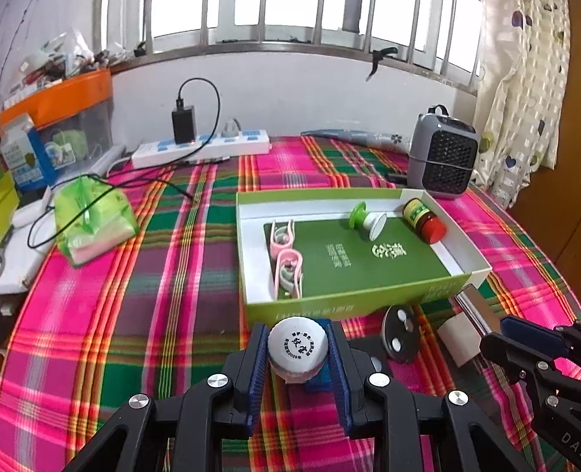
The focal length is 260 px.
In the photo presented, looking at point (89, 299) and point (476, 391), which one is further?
point (89, 299)

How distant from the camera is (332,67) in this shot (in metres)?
0.577

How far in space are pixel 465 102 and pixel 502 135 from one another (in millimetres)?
213

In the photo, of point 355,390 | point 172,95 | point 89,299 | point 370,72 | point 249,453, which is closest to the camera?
point 355,390

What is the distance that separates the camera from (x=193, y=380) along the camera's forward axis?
0.153 metres

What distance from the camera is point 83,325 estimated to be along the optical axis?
0.564 feet

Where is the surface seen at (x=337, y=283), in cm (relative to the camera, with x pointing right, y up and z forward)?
(4.1, -4.2, 22.8)

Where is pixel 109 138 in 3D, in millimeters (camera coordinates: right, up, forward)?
(-468, 266, 536)

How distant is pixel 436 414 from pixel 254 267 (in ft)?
0.647

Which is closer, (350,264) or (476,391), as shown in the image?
(476,391)

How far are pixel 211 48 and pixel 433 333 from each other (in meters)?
0.694

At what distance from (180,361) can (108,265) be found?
0.144m

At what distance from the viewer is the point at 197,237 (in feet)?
0.880

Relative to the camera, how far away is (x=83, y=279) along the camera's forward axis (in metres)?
0.213

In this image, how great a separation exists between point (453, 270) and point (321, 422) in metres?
0.214

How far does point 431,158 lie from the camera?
1.088 ft

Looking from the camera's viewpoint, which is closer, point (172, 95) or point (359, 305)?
point (359, 305)

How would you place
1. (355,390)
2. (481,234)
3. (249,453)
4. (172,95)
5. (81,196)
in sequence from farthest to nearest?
(172,95), (481,234), (81,196), (249,453), (355,390)

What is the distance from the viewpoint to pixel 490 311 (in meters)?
0.136

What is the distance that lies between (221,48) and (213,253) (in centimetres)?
54.4

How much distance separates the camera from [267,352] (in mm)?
105

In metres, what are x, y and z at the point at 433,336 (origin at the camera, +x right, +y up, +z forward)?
(0.122, -0.083, 0.188)

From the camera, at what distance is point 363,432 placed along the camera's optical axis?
59mm
